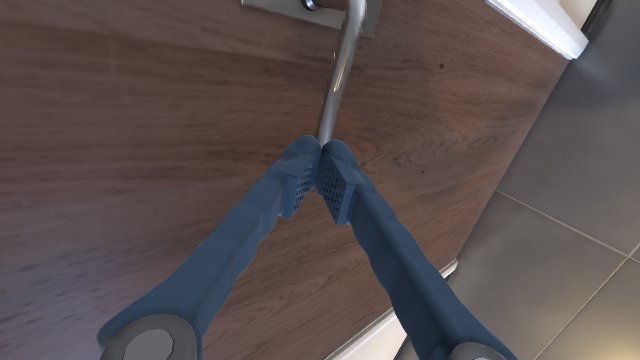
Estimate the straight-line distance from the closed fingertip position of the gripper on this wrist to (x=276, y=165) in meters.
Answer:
0.040

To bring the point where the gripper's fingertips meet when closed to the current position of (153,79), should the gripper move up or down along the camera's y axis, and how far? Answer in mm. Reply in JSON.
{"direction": "up", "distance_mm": 56}

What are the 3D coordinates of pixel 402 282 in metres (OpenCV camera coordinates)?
(0.028, 0.035, 0.103)

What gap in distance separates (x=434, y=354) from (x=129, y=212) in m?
0.235

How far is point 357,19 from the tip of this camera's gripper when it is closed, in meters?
0.106

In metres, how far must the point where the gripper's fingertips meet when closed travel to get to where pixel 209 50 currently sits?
0.118

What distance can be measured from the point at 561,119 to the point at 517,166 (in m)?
0.188

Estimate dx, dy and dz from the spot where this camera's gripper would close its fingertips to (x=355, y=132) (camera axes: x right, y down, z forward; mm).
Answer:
(45, -48, 197)

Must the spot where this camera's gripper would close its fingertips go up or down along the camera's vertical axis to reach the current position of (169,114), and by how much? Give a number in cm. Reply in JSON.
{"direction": "up", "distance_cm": 3.6}

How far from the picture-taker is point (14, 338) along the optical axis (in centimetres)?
22.2

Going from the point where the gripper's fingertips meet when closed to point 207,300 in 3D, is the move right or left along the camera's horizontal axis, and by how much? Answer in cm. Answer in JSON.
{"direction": "left", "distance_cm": 3.0}

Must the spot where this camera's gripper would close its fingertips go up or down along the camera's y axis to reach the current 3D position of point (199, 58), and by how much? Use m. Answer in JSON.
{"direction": "up", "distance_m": 0.074}

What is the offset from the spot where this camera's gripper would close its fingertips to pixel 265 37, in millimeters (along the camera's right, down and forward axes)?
(-42, -101, 60)

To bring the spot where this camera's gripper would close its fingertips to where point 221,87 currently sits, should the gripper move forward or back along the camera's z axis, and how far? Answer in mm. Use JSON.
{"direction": "forward", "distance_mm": 56}

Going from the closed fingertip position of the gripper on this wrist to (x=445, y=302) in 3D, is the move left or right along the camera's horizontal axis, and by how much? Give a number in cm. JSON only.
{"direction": "right", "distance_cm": 3.9}

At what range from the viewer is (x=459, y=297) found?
1.262 m

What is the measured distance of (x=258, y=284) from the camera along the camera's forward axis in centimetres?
39.6

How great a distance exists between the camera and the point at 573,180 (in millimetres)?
935

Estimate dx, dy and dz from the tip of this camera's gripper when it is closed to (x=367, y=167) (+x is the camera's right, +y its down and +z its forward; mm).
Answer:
(69, -7, 256)

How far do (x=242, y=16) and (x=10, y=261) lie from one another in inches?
8.88
